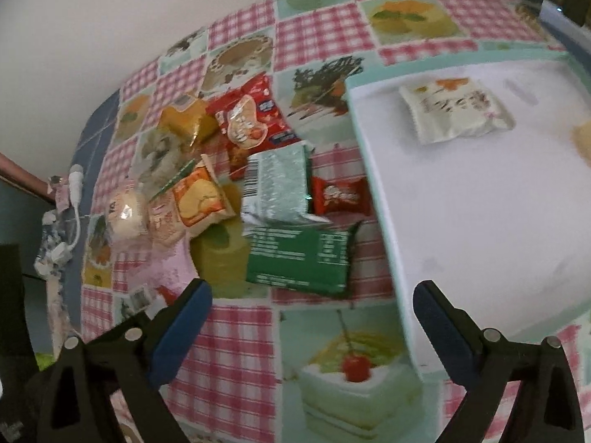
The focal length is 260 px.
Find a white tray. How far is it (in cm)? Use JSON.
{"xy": [523, 234], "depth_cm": 13.6}
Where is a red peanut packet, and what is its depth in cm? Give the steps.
Location: (337, 195)
Edge pixels: (341, 179), (341, 211)
Size in pixels = 211 - 179 = 32 px
Real size ≈ 2.3 cm
Distance = focal length × real size / size in pixels = 260 × 2.3 / 32 = 18.7 cm
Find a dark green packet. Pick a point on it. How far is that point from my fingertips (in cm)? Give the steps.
Where the fingertips would meet: pixel (312, 277), depth ≈ 12.9 cm
Dark green packet: pixel (309, 260), depth ≈ 16.0 cm
Ahead = object depth - fingertip depth = 16.0 - 12.9 = 3.1 cm
Right of the fingertips ≈ -0.2 cm
Down from the fingertips ≈ -0.3 cm
Total distance = √(ahead² + right² + down²) = √(3.1² + (-0.2)² + (-0.3)²) = 3.1 cm
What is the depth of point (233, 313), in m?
0.188
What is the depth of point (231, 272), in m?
0.201
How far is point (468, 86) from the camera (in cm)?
16.3
